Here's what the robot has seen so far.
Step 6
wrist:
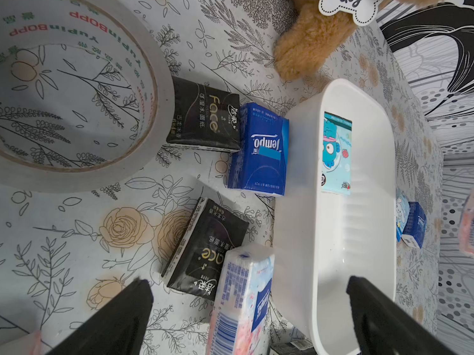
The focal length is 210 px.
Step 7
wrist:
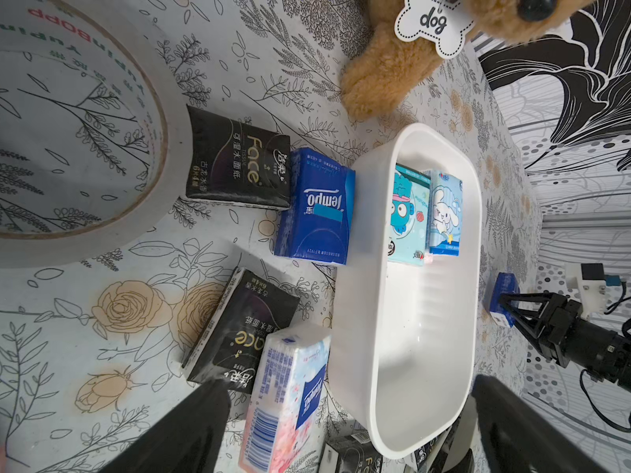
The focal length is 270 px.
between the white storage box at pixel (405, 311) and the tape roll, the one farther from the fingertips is the white storage box.
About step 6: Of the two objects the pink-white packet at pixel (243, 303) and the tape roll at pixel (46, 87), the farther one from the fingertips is the tape roll.
